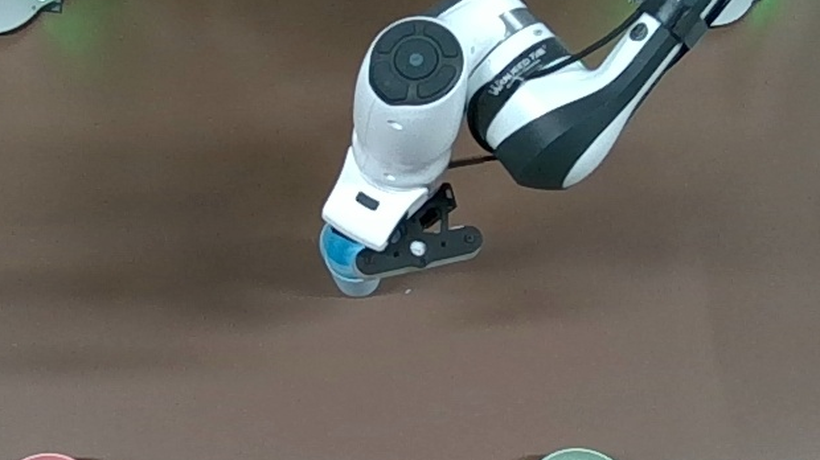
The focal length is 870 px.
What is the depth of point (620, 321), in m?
1.10
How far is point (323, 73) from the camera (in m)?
1.23
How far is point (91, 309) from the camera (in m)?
1.13
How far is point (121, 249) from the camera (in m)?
1.16
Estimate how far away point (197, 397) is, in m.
1.09
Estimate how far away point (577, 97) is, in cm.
65.3
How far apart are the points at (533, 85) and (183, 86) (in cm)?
70.7
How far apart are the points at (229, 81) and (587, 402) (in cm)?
65.8
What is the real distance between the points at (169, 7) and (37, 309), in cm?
49.1
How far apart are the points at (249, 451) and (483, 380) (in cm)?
30.1
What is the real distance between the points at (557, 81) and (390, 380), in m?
0.51
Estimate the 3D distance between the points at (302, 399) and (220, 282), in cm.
19.3
